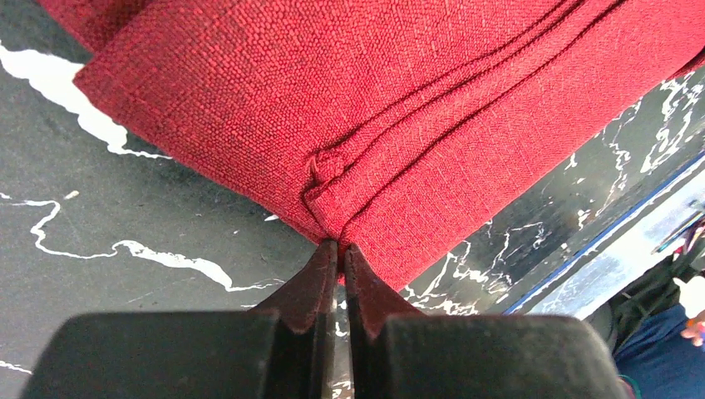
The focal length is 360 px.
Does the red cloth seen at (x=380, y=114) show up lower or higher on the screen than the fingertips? Higher
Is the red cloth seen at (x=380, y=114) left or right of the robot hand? Right
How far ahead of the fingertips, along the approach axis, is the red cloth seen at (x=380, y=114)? 0.013 metres
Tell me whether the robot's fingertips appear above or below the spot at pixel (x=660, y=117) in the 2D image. Below
